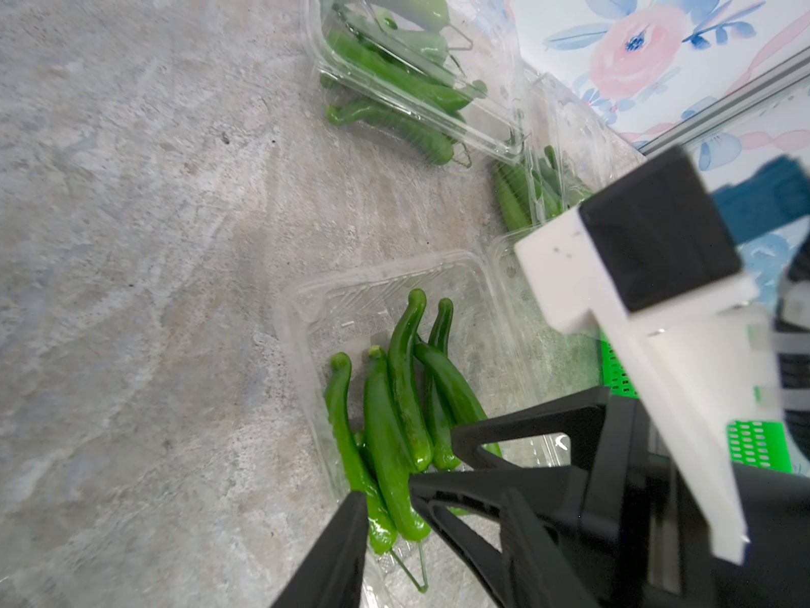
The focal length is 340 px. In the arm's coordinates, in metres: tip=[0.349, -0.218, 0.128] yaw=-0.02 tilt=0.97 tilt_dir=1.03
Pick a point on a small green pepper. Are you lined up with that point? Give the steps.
Small green pepper: at (400, 345)
Where the gripper would land if lowered straight down: (310, 470)
Offset right in the image ≈ 0.042 m
Offset up in the image ≈ 0.066 m
Image right, in the arm's axes = (cos(yaw), sin(yaw)) = (cos(-0.02), sin(-0.02)) = (1.000, -0.020)
Image up, in the arm's axes = (-sin(yaw), cos(yaw)) = (0.020, 1.000)
Move = offset right × image right + offset up × image up = 0.042 × (1.000, -0.020) + 0.066 × (0.020, 1.000) = (0.043, 0.065) m
New position = tip + move = (0.349, -0.218) + (0.043, 0.065) = (0.392, -0.153) m
Distance to move = √(0.043² + 0.065²) = 0.078 m
Lined up (within 0.02 m)? 0.078 ≥ 0.02, so no
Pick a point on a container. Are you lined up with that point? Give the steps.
Container: at (339, 313)
Where the gripper would land if lowered straight down: (310, 470)
Offset right in the image ≈ 0.007 m
Offset up in the image ≈ 0.084 m
Image right, in the arm's axes = (cos(yaw), sin(yaw)) = (cos(-0.02), sin(-0.02)) = (1.000, -0.020)
Image up, in the arm's axes = (-sin(yaw), cos(yaw)) = (0.020, 1.000)
Move = offset right × image right + offset up × image up = 0.007 × (1.000, -0.020) + 0.084 × (0.020, 1.000) = (0.009, 0.084) m
New position = tip + move = (0.349, -0.218) + (0.009, 0.084) = (0.358, -0.134) m
Distance to move = √(0.009² + 0.084²) = 0.084 m
Lined up (within 0.02 m)? 0.084 ≥ 0.02, so no
